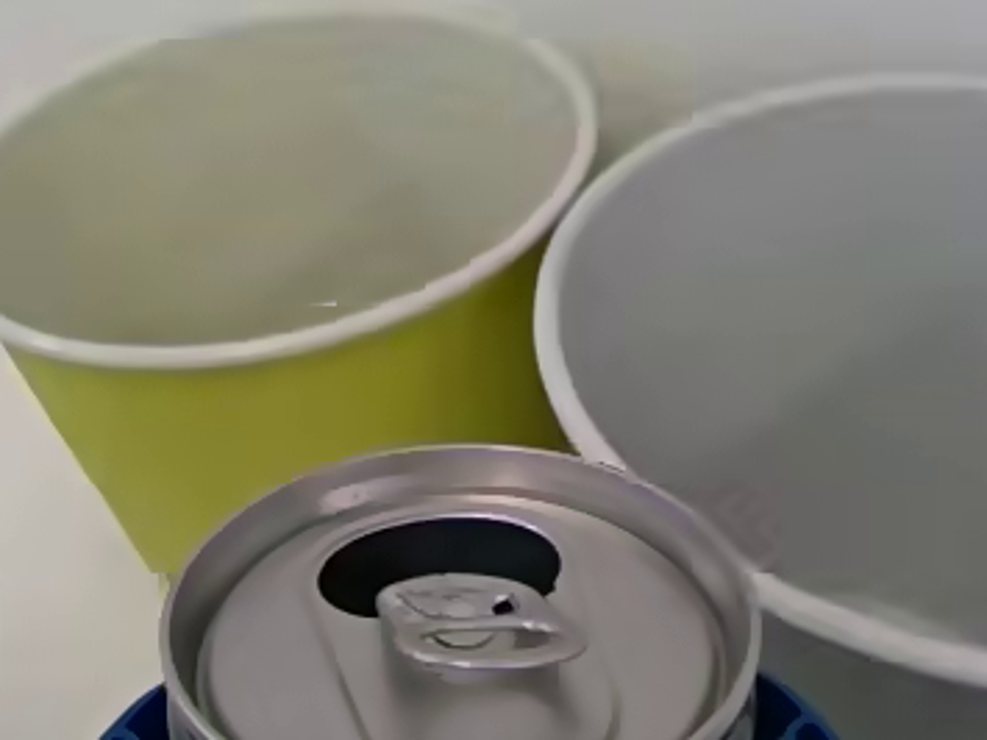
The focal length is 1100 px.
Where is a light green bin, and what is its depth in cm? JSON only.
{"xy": [276, 254], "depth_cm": 46.1}
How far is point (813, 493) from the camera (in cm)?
40.4
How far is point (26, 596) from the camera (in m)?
0.51
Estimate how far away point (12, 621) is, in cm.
49.8
